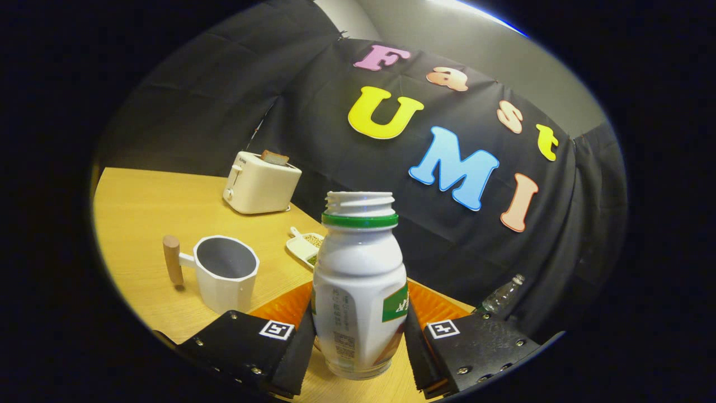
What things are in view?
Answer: Bottles, a mug, a toaster, colourful letters
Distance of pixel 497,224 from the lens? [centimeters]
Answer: About 61.5cm from the camera.
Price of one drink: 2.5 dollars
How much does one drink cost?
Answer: One drink costs 2.5 dollars.
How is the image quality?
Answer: Fairly clear, with fisheye distortion
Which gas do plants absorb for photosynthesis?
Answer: Carbon dioxide
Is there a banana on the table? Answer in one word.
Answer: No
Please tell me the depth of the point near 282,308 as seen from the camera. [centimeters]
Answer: Its depth is about 8.8cm.
